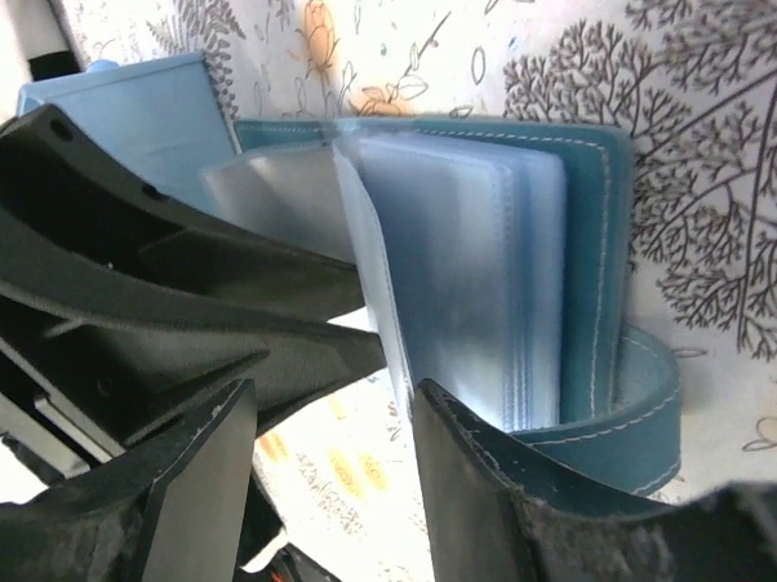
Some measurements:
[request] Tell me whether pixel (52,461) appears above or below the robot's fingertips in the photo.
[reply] Below.
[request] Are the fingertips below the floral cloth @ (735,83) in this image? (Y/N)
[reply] Y.
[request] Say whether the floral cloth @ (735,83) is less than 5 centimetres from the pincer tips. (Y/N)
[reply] N.
